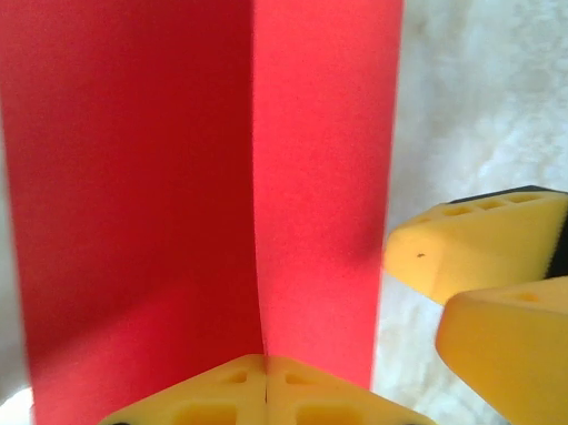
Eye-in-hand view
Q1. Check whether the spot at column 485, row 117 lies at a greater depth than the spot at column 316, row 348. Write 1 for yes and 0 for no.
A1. 1

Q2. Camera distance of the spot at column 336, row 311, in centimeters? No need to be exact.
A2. 17 cm

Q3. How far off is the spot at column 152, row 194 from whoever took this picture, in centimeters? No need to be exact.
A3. 11 cm

